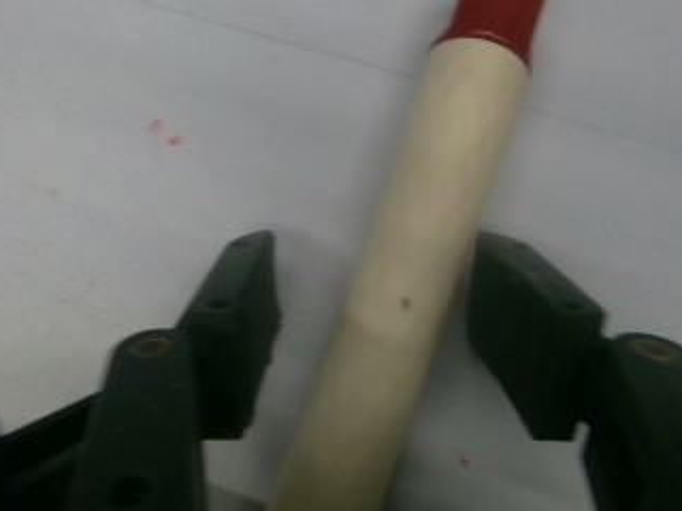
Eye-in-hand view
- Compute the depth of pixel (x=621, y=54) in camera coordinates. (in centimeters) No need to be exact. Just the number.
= 13
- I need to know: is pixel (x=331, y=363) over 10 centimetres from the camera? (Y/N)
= N
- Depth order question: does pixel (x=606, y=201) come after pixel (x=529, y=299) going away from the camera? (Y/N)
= Y
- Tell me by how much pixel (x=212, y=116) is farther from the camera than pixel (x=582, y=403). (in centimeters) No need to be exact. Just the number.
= 5
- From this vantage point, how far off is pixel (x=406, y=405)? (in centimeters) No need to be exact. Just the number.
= 9
